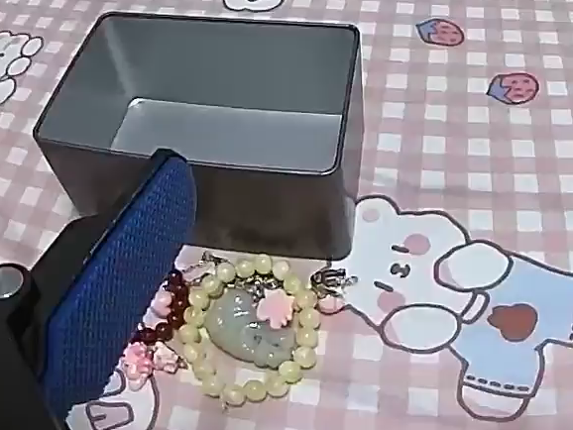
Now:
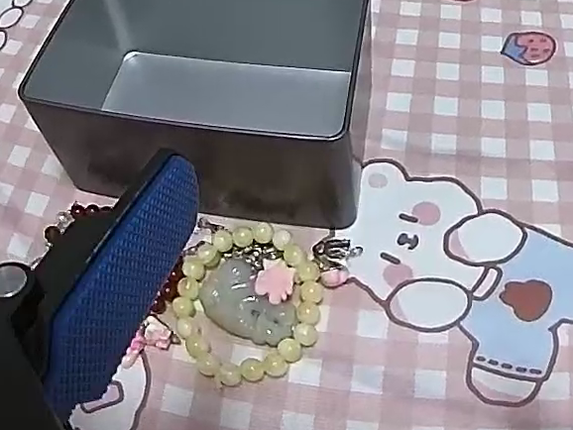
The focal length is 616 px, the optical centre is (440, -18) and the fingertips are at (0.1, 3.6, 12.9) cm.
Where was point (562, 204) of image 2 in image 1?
[546, 233]
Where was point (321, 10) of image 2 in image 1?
[314, 56]
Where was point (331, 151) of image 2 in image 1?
[325, 185]
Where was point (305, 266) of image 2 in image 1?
[303, 294]
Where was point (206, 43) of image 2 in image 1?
[207, 89]
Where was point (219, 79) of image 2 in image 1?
[219, 122]
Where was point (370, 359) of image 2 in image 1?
[366, 379]
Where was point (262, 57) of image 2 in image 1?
[259, 102]
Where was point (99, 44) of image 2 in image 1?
[106, 91]
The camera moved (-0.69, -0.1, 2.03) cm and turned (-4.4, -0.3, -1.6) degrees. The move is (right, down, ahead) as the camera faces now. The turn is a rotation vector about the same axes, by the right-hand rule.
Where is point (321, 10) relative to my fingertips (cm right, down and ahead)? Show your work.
Match in image 1: (314, 56)
Lens distortion: small
Without the rotation = (314, 56) rotated by (4.4, 0.3, 1.6) degrees = (317, 5)
Disparity in y = 5 - 10 = -5 px, too small to triangulate
Estimated depth ≈ 29.4 cm
Right of the camera = (x - centre x) × depth / focal length = (321 - 440) × 29.4 / 616 = -5.7 cm
Down from the camera = (y - centre y) × depth / focal length = (10 - (-18)) × 29.4 / 616 = 1.3 cm
Offset = (right, down, depth) - fingertips = (-5.7, 1.3, 29.4) - (0.1, 3.6, 12.9) = (-5.8, -2.3, 16.5) cm
Would closing now pinch that exact spot? no
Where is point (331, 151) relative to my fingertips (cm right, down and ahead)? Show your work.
Match in image 1: (325, 185)
Lens distortion: too large to triangulate
Estimated depth ≈ 21.5 cm
Right of the camera ≈ -3.9 cm
Down from the camera ≈ 6.1 cm
Offset = (right, down, depth) - fingertips = (-3.9, 6.1, 21.5) - (0.1, 3.6, 12.9) = (-4.0, 2.5, 8.6) cm
Would closing now pinch that exact spot? no
